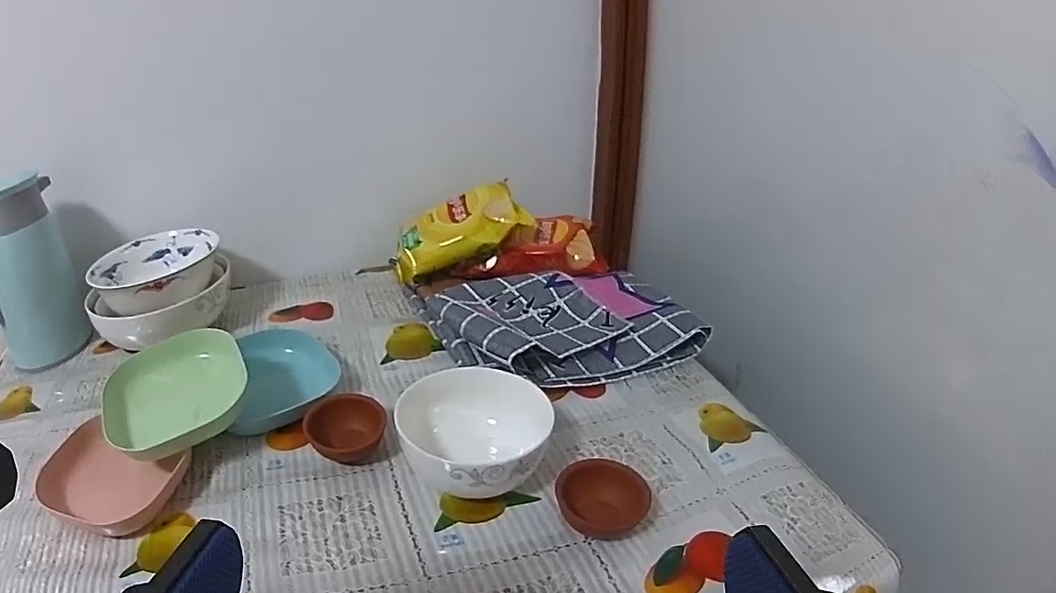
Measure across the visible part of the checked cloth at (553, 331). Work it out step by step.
True span ≈ 29.7 cm
Endpoints: (434, 331), (711, 331)
Span in pixels = 711 − 434 = 277 px
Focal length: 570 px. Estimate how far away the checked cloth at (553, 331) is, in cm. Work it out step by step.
Distance = focal length × true span / span in pixels = 570 × 29.7 / 277 = 61.1 cm
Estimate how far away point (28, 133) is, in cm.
53.2
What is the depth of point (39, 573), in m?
0.326
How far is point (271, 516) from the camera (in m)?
0.411
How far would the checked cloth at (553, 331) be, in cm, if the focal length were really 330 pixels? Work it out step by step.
Distance = focal length × true span / span in pixels = 330 × 29.7 / 277 = 35.4 cm
